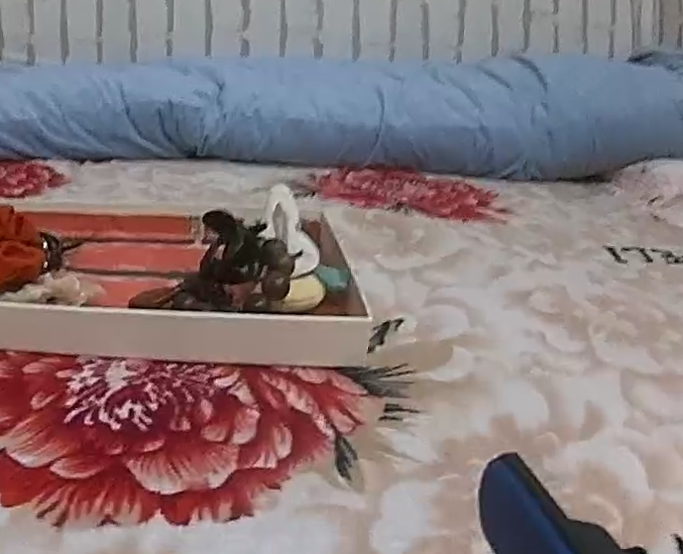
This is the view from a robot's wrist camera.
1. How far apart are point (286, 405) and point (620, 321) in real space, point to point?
29.4 cm.
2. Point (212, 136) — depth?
87.8 cm.
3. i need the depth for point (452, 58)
131.4 cm.
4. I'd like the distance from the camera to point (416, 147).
90.9 cm.
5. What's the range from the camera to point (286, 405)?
33.4 cm.
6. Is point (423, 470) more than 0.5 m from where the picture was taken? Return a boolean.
False
